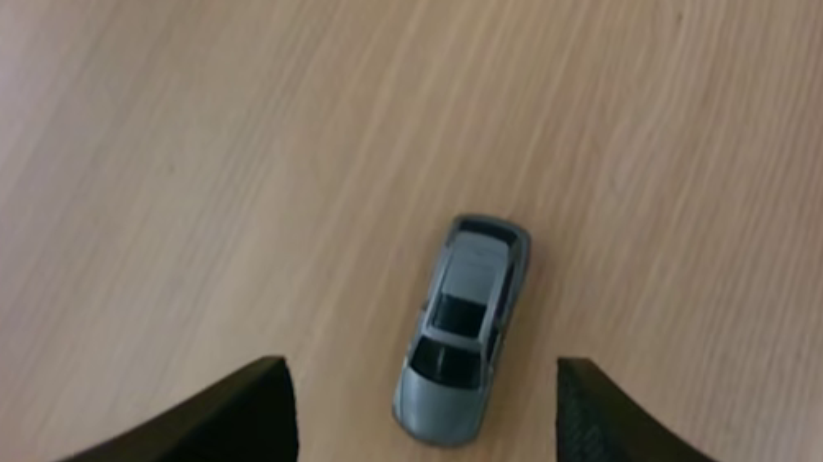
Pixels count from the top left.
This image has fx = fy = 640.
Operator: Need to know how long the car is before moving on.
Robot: roughly 7 centimeters
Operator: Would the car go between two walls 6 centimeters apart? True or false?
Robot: true
